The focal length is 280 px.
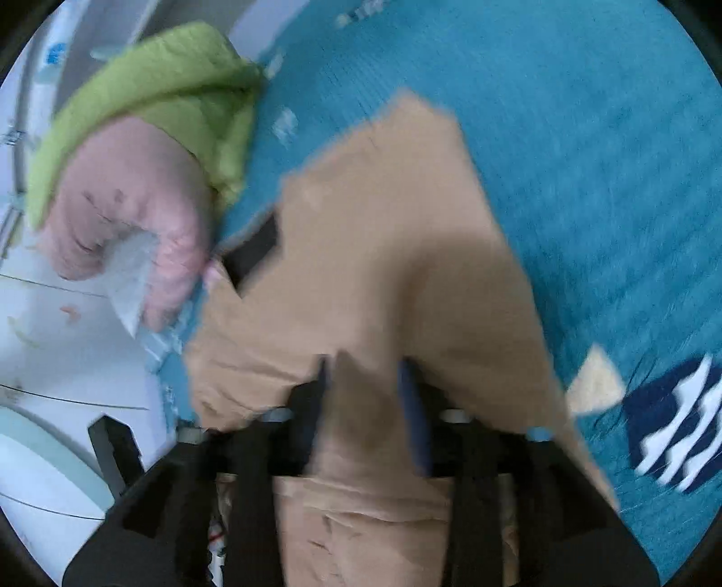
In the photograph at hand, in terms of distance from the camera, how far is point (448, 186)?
148 millimetres

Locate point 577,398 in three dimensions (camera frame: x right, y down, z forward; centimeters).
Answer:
(8.9, 4.2, 8.4)

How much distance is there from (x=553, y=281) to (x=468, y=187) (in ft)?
0.239

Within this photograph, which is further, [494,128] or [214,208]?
[214,208]

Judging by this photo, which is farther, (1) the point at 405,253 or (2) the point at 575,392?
(1) the point at 405,253

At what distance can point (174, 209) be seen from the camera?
0.354 m

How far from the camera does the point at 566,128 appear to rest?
9.2cm

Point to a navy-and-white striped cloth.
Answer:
(677, 433)

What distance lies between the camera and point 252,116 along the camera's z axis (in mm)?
418

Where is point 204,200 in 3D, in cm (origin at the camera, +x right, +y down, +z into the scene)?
(-24.6, -15.1, 37.3)

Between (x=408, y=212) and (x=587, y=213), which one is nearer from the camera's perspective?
(x=587, y=213)

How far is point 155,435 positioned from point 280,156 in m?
0.880

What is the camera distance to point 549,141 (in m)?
0.099

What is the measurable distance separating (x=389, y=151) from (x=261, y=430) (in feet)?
0.602

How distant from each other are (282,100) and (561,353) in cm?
47.5

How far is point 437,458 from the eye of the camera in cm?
6.3

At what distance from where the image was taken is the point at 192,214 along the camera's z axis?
369 mm

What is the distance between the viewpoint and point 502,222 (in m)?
0.119
